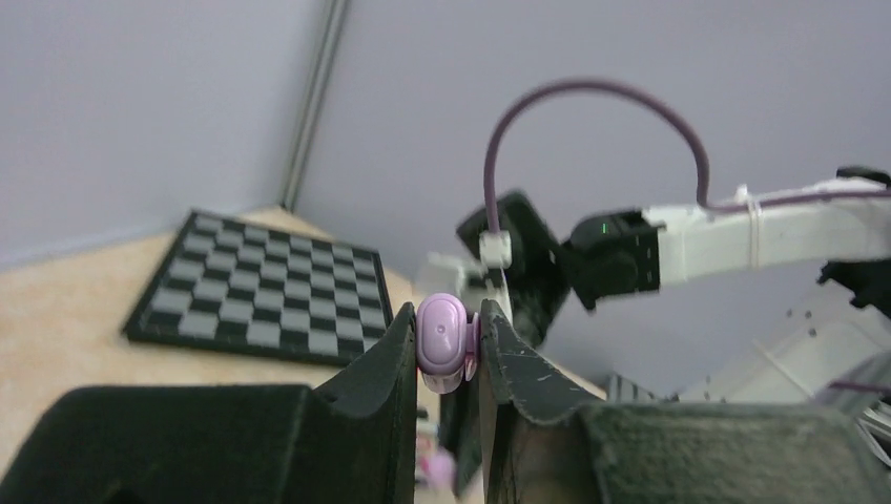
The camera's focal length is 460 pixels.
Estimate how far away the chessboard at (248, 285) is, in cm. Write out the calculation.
Physical size ≈ 31.3 cm
Edges: (154, 274), (389, 303)
Size in the image = √((389 − 154)² + (303 − 274)²) = 237 px
Distance from the camera = focal length × physical size ÷ size in the image = 460 × 31.3 ÷ 237 = 60.8 cm
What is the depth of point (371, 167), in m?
0.87
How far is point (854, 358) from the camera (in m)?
0.39
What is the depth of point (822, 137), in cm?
61.8
